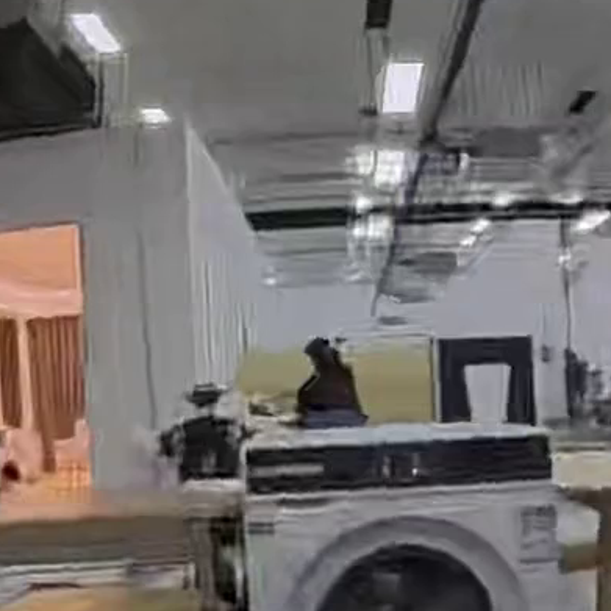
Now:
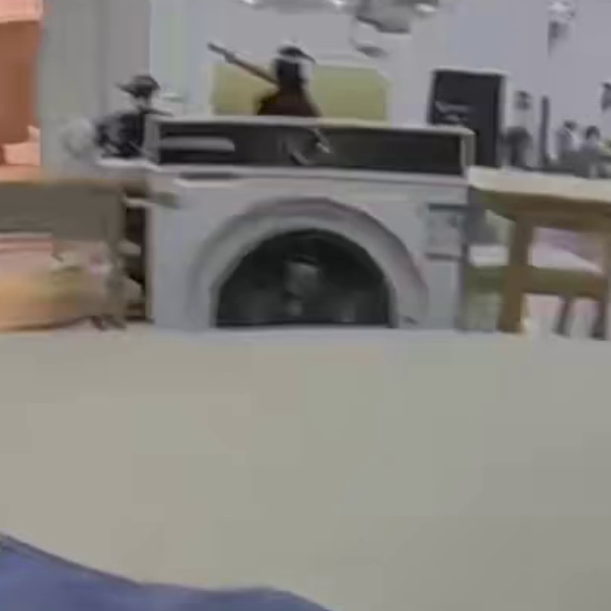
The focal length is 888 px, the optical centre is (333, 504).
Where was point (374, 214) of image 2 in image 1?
[466, 525]
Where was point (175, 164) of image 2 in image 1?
[268, 493]
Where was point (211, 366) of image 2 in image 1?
out of view
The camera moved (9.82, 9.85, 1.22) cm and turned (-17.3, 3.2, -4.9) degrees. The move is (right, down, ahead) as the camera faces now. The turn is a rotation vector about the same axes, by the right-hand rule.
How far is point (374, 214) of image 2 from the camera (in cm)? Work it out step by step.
Same point in image 1: (466, 525)
Lens distortion: too large to triangulate
Estimated depth ≈ 157.1 cm
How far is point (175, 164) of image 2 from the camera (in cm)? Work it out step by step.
Same point in image 1: (268, 493)
Lens distortion: too large to triangulate
Estimated depth ≈ 152.2 cm
